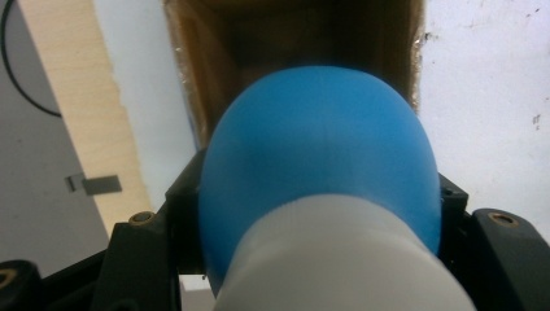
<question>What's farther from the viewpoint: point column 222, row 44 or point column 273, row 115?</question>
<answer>point column 222, row 44</answer>
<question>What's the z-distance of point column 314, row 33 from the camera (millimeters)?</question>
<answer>around 261 mm</answer>
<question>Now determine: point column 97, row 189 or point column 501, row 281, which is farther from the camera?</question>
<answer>point column 97, row 189</answer>
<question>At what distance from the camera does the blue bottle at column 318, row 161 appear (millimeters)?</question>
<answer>around 77 mm</answer>
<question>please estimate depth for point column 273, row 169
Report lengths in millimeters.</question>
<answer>around 78 mm</answer>
